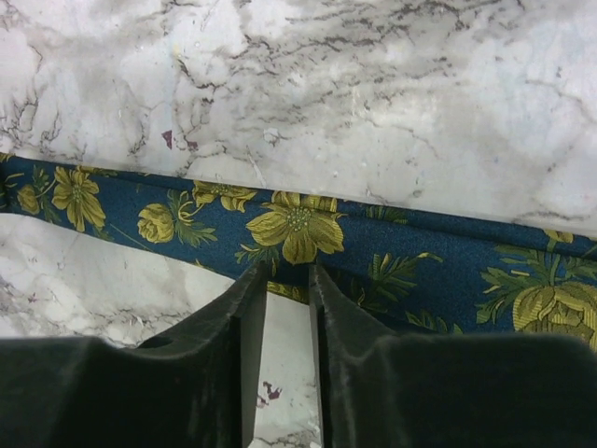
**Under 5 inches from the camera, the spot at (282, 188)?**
No

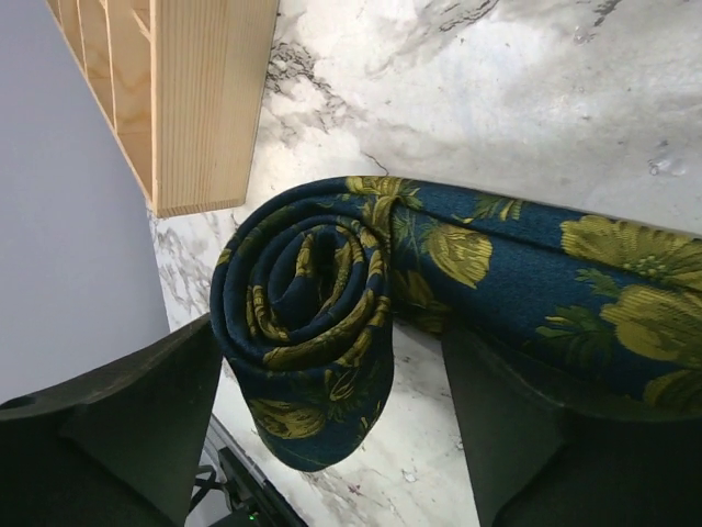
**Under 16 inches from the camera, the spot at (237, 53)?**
Yes

